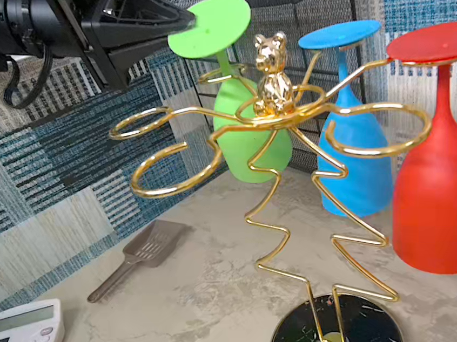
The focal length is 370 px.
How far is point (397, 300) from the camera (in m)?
0.472
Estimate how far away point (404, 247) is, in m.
0.332
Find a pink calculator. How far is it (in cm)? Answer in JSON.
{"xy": [25, 330], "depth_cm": 54.9}
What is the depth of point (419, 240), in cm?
31.4
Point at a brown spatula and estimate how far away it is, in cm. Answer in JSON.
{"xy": [152, 245], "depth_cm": 69.0}
